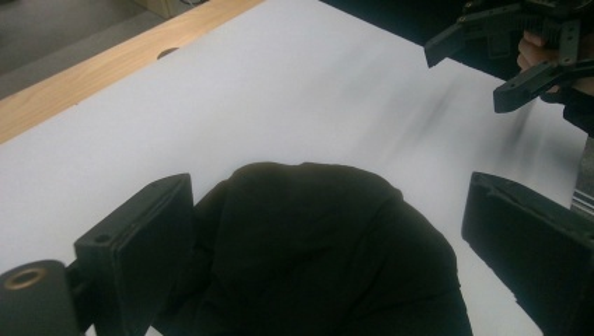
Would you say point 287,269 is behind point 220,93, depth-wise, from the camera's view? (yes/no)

No

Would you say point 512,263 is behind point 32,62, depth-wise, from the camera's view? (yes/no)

No

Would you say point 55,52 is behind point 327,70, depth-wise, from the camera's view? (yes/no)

Yes

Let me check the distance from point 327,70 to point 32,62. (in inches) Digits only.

57.5

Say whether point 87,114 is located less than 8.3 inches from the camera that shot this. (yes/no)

No

